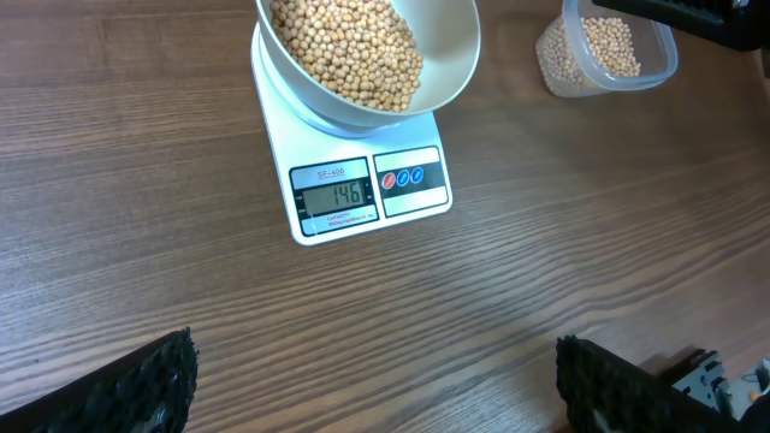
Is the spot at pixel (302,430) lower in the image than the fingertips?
Yes.
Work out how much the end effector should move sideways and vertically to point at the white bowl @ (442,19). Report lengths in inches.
1.8 inches to the right, then 3.0 inches up.
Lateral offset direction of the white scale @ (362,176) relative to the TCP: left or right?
Left.
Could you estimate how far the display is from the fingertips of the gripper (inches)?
9.1 inches.
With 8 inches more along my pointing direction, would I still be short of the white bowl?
Yes.
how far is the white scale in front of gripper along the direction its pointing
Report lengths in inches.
9.4 inches.
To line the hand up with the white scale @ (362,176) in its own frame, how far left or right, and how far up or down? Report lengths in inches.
0.8 inches to the left, then 1.6 inches down.
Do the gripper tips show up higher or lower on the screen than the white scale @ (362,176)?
Lower.
